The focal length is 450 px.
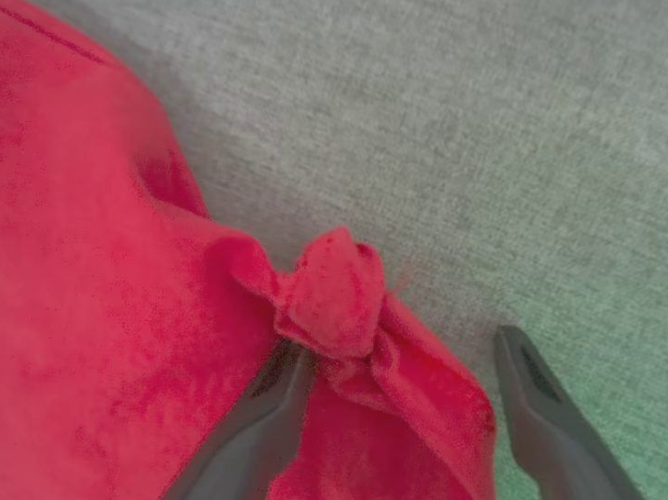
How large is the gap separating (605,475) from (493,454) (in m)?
0.036

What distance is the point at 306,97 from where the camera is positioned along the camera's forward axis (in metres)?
0.110

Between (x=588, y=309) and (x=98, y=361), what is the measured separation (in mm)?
117

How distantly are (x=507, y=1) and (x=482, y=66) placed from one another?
16 millimetres

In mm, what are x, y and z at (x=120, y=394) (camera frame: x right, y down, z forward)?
(-52, 36, 117)

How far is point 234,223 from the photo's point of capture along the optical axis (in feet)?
0.368

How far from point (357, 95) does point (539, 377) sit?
7.3cm

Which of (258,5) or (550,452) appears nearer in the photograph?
(550,452)

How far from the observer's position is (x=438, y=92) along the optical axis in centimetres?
10.3

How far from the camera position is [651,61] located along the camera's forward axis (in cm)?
9.4

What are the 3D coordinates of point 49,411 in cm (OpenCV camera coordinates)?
(-7.4, 4.2, 12.5)

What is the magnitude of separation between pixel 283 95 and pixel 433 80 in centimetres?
3.5

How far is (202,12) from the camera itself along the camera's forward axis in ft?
0.387

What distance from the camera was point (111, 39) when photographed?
123 mm

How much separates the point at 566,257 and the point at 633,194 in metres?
0.020

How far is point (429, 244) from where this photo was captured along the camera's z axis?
0.101m

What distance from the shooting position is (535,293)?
95 millimetres

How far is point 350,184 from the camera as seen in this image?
10.6 cm

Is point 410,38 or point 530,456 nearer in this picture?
point 530,456

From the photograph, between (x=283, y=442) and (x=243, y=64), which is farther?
(x=243, y=64)

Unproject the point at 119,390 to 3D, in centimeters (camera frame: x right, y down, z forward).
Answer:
(-5.3, 3.5, 11.7)
